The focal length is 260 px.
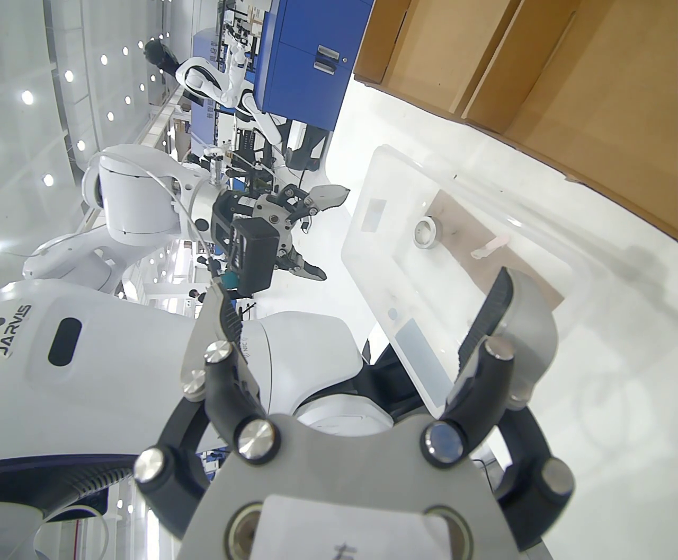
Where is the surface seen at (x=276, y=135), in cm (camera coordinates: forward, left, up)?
(199.0, 56.4, 102.5)

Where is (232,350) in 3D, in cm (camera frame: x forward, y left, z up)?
(8.2, 3.8, -2.9)

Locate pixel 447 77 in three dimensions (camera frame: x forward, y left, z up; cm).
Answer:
(36.7, -14.6, 27.4)

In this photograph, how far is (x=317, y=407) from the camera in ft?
1.491

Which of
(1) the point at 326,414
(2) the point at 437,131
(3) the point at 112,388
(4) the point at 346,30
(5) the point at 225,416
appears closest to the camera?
(5) the point at 225,416

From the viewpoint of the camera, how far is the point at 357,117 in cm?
58.9

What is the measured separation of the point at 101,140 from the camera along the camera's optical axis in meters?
4.008

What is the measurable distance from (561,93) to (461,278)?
22.1cm

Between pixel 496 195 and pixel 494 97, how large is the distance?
0.345ft

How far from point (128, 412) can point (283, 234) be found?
297 mm

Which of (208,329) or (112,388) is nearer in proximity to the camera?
(208,329)

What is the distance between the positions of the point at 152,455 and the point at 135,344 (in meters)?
0.372

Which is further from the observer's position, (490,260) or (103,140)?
(103,140)

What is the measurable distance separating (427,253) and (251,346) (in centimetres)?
33.1

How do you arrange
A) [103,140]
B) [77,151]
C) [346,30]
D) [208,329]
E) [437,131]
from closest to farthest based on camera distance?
[208,329], [437,131], [346,30], [77,151], [103,140]

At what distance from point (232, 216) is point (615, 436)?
0.418 metres

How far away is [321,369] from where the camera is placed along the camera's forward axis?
469 millimetres

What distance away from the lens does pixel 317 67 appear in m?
1.145

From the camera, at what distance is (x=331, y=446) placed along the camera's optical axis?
58mm

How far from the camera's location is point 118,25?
363.1 cm

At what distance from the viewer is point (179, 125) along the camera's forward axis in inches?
192.01

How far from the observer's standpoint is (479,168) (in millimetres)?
326

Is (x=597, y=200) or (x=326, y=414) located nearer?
(x=597, y=200)
